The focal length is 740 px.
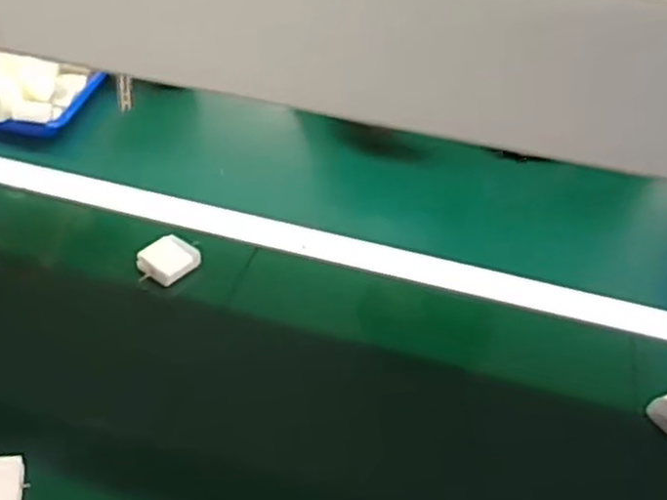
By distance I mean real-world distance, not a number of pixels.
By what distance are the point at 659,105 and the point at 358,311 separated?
24.30 inches

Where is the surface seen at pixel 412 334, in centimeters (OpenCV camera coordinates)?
(7.6, 8.9, 76.7)

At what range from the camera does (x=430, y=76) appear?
0.186 metres

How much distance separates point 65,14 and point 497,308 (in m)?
0.576

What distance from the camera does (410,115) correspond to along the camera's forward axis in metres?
0.191

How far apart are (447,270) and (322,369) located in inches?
6.25

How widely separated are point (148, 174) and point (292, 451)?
37.2cm

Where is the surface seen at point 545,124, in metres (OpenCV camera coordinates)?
(0.048, -0.028, 0.186)

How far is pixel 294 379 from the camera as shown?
2.183ft

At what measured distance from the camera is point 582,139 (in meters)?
0.187

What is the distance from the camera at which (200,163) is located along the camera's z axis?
843 mm

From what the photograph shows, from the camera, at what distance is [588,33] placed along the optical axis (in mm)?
177

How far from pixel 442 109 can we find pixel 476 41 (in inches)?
0.66

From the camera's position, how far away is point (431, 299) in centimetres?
75.6

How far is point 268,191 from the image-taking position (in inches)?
33.43

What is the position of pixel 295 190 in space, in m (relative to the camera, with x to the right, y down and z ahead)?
(-0.048, -0.062, 0.847)

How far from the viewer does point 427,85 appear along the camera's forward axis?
0.615 ft
